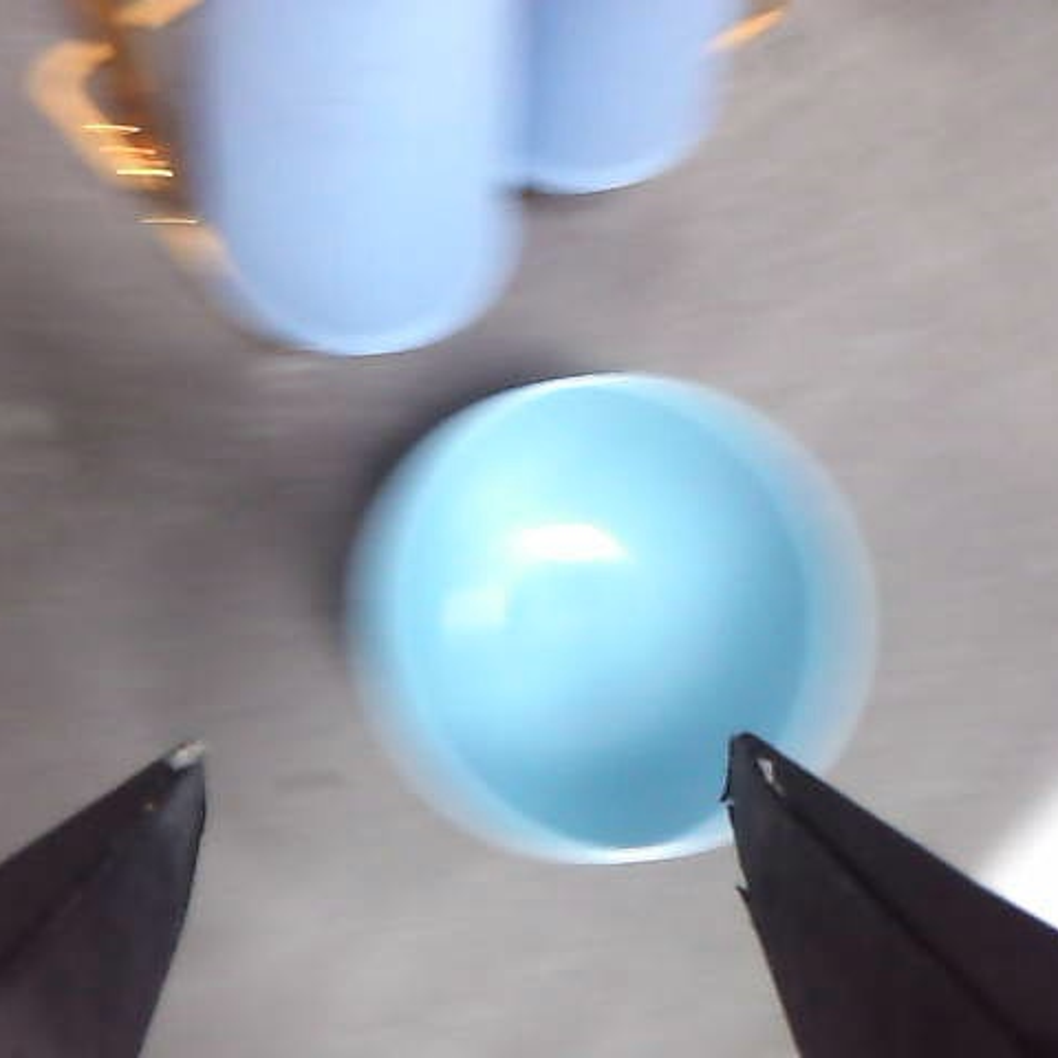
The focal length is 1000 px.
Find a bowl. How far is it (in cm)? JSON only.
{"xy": [611, 578], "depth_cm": 30.7}
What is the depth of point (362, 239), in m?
0.24
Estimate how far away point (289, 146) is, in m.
0.22
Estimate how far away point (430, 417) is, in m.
0.32
